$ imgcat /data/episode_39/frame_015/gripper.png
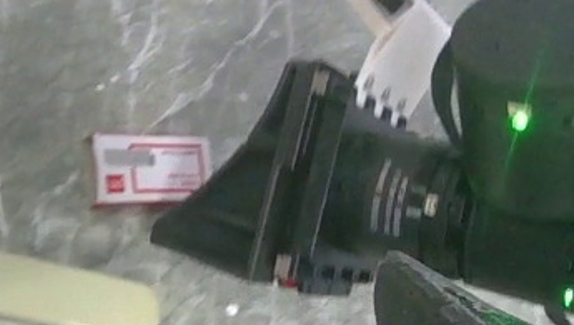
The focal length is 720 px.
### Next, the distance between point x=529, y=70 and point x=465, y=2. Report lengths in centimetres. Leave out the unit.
39.7

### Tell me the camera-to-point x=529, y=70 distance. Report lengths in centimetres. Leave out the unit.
22.2

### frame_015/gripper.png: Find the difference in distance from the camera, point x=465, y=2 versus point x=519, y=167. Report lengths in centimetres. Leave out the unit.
35.7

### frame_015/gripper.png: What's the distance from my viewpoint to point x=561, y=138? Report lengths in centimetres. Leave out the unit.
22.9

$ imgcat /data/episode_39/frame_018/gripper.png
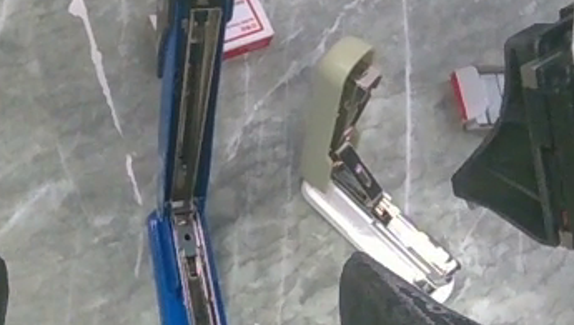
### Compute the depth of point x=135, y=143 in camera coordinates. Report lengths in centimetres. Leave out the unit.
41.1

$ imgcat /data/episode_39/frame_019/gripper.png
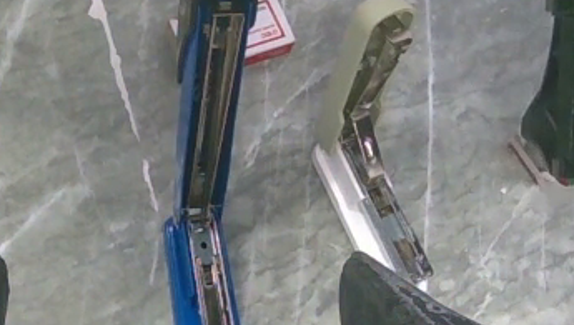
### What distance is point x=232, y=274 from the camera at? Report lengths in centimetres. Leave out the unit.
39.7

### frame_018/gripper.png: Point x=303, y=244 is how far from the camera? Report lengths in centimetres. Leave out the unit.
42.0

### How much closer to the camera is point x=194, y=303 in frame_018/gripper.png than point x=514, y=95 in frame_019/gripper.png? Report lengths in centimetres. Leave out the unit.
12.0

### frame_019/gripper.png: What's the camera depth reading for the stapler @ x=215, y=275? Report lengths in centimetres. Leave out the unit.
36.6

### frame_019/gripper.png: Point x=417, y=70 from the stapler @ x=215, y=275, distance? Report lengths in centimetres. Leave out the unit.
19.7

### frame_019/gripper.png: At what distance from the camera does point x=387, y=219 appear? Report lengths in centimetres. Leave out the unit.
40.5

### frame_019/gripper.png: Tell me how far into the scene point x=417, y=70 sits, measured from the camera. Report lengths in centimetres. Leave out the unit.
47.2

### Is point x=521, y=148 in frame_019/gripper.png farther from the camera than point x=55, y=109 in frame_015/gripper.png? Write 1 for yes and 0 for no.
1

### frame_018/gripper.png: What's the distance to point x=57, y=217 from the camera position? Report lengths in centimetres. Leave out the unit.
38.5

